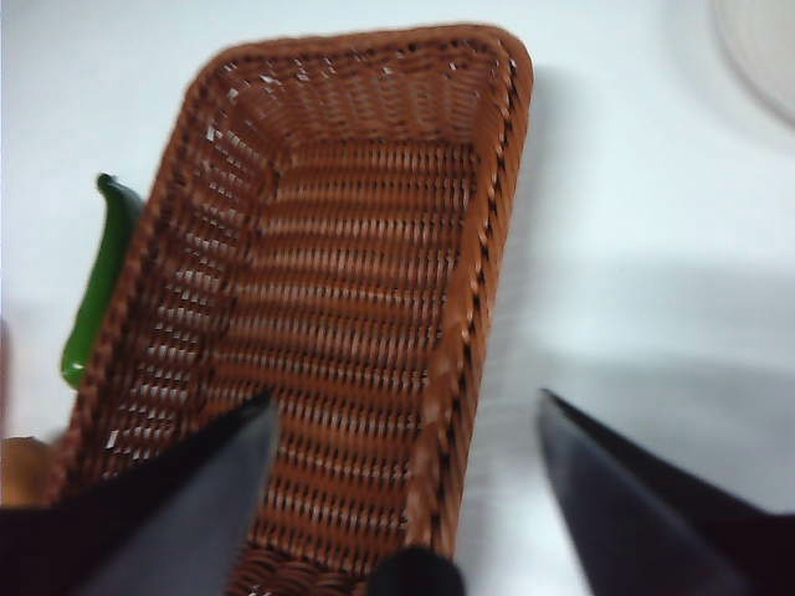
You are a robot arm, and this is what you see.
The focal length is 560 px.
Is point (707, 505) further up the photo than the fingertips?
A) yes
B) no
B
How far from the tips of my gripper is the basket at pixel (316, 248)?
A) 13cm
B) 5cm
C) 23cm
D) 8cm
C
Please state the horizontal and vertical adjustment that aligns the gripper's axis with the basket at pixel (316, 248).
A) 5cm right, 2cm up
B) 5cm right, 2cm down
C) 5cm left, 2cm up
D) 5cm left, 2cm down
D
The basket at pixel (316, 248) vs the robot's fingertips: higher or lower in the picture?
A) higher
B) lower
A
